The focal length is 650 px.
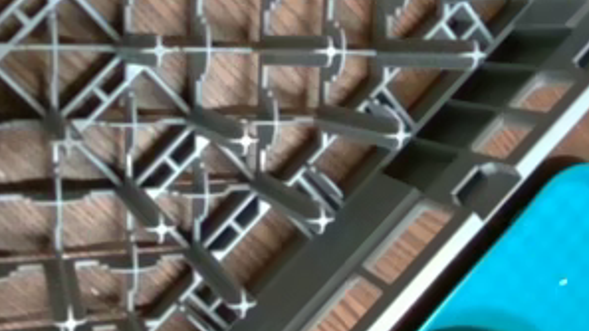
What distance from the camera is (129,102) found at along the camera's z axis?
1.072ft

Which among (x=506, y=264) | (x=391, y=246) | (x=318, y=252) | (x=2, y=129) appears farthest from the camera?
(x=506, y=264)

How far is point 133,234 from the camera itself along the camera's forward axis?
34.4 cm

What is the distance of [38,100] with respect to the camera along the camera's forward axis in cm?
31.3

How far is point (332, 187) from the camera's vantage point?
1.249 feet

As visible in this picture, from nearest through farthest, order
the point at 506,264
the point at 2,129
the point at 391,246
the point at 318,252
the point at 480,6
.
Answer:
the point at 2,129 < the point at 391,246 < the point at 318,252 < the point at 480,6 < the point at 506,264

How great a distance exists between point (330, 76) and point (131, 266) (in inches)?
6.02

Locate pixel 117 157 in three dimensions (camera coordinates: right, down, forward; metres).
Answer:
(-0.094, -0.004, 0.334)

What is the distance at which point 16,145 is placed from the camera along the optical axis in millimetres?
315

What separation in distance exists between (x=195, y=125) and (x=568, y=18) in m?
0.219

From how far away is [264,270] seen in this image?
0.387m

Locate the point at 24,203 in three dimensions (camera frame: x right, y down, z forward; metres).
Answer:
(-0.141, 0.020, 0.322)

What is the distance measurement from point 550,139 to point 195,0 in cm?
19.0

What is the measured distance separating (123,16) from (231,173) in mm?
102

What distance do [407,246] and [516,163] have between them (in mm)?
70

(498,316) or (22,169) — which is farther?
(498,316)

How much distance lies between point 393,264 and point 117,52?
0.571ft

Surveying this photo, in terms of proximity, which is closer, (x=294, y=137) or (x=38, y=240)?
(x=38, y=240)

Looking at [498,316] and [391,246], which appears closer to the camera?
[391,246]

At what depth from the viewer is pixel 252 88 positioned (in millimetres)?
359

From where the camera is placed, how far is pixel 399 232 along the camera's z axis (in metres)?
0.344

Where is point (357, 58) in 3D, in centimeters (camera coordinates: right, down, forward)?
(3.5, -6.2, 38.0)

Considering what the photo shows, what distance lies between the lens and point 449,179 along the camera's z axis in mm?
346
